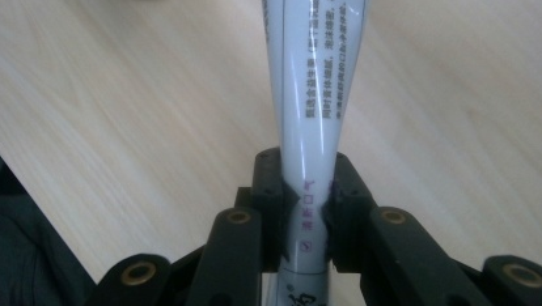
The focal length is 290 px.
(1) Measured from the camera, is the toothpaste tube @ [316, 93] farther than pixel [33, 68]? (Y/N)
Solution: N
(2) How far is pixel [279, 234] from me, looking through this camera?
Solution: ~7.8 centimetres
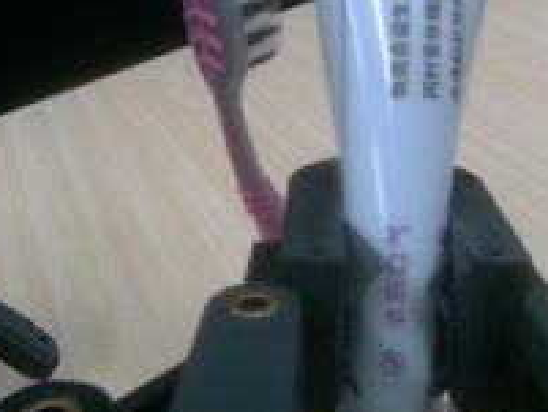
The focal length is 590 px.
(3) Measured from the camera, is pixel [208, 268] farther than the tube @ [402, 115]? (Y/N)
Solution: Y
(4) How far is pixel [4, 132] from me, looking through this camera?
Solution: ~45.4 centimetres
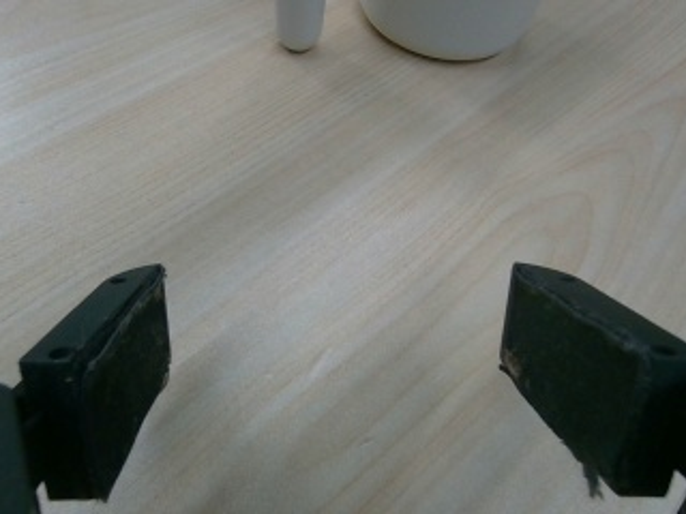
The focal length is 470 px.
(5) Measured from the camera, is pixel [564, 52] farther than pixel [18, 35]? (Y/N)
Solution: Y
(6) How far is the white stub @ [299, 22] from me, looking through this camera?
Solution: ~16.9 centimetres
